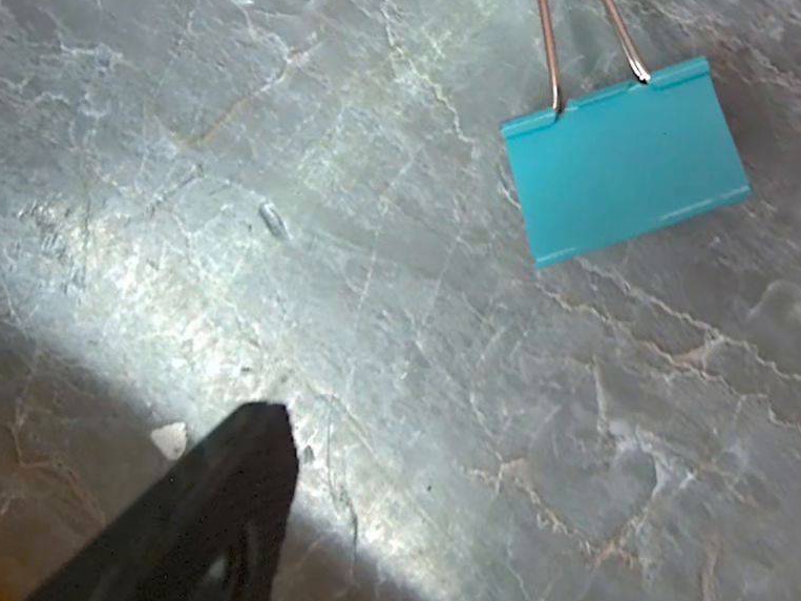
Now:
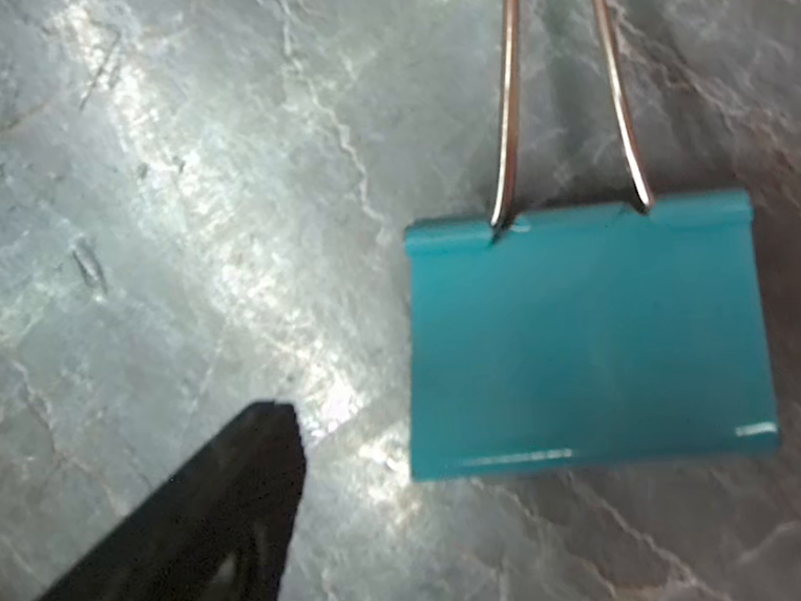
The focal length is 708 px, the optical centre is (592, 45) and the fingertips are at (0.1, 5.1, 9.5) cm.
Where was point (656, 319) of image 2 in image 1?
[665, 141]
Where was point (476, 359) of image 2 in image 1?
[557, 191]
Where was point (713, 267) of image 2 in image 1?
[693, 104]
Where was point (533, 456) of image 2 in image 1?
[602, 243]
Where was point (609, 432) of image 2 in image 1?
[647, 216]
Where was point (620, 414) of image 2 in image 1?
[652, 203]
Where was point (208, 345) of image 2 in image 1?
[366, 256]
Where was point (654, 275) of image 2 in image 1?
[658, 116]
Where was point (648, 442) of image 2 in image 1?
[671, 217]
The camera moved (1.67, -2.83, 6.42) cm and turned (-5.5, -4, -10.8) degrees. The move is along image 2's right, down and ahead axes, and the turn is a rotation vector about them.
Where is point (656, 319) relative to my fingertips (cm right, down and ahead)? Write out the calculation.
In image 1: (665, 141)
Lens distortion: small
With the camera's turn undone = (665, 141) rotated by (5.5, 4, 10.8) degrees = (701, 90)
Shift in y = 90 − 319 = -229 px
Pixels from centre = 90 − 45 = 45 px
Depth = (focal length × move down − pixels from centre × move ahead) / shift = (708 × (-2.83) − 45 × 6.42) / (-229) = (-2003.64 − 288.9) / (-229) = -2292.54 / (-229) = 10.0 cm
Right of the camera ≈ 0.9 cm
Down from the camera ≈ 3.6 cm
Offset = (right, down, depth) − fingertips = (0.9, 3.6, 10.0) − (0.1, 5.1, 9.5) = (0.8, -1.5, 0.5) cm
Would closing now pinch that exact spot? maybe
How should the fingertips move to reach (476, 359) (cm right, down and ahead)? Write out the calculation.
In image 1: (557, 191)
Lens distortion: small
With the camera's turn undone = (557, 191) rotated by (5.5, 4, 10.8) degrees = (586, 117)
Shift in y = 117 − 359 = -242 px
Pixels from centre = 117 − 45 = 72 px
Depth = (focal length × move down − pixels from centre × move ahead) / shift = (708 × (-2.83) − 72 × 6.42) / (-242) = (-2003.64 − 462.24) / (-242) = -2465.88 / (-242) = 10.2 cm
Right of the camera ≈ -1.7 cm
Down from the camera ≈ 4.2 cm
Offset = (right, down, depth) − fingertips = (-1.7, 4.2, 10.2) − (0.1, 5.1, 9.5) = (-1.8, -0.9, 0.7) cm
Would closing now pinch that exact spot? maybe
